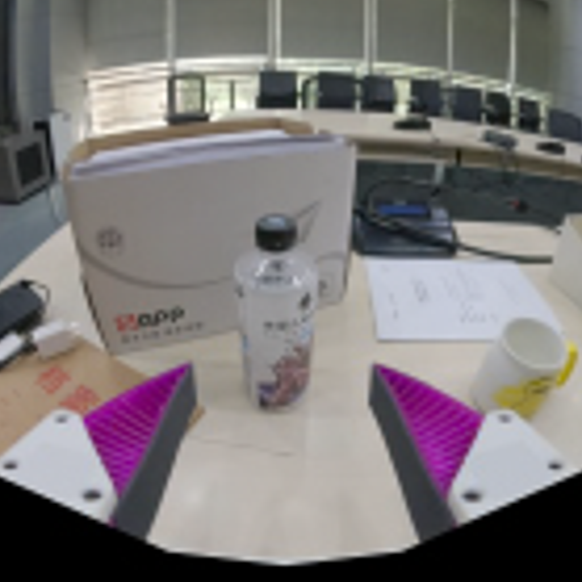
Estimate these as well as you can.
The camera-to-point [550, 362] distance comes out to 31 centimetres.
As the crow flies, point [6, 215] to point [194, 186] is 344 centimetres.
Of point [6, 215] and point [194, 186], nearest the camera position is point [194, 186].
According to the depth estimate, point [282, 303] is 28 centimetres from the camera.
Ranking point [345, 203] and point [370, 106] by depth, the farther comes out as point [370, 106].
